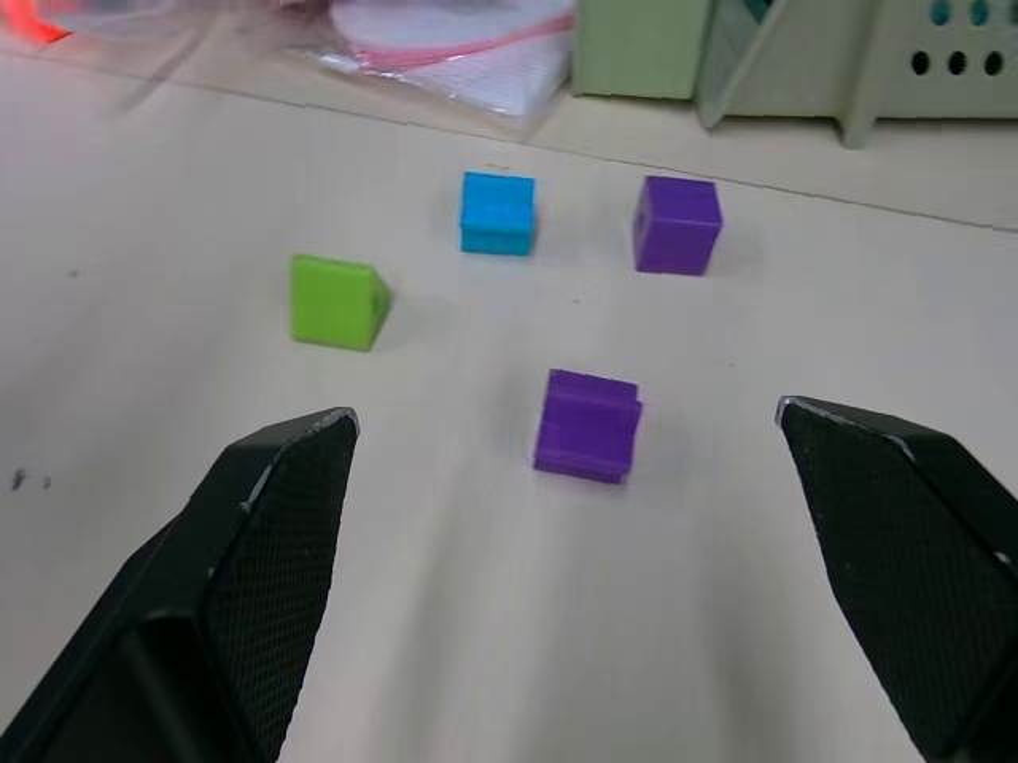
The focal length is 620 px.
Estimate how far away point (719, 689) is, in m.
0.16
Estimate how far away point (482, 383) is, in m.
0.22
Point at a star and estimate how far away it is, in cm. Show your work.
Position in the image: (586, 425)
Opposite edges: (579, 478), (598, 376)
Apparent span = √((598 − 579)² + (478 − 376)²) = 104 px
True span ≈ 3.3 cm
Depth = focal length × true span / apparent span = 620 × 3.3 / 104 = 19.7 cm
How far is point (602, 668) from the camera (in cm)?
16.4
